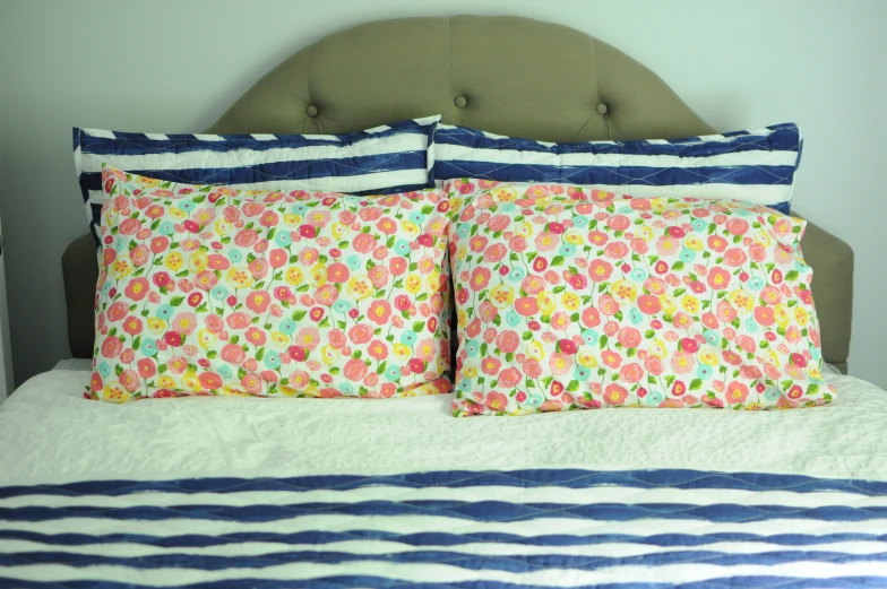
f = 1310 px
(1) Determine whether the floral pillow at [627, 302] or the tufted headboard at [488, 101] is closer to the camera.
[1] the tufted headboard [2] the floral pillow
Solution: [2]
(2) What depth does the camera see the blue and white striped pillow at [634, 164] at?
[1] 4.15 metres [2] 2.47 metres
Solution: [2]
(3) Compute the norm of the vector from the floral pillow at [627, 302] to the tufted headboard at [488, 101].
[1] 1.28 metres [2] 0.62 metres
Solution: [2]
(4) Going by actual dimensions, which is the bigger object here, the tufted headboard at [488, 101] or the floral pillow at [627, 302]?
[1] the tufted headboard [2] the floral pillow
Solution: [1]
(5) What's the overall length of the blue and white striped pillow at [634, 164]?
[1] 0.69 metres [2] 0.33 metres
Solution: [1]
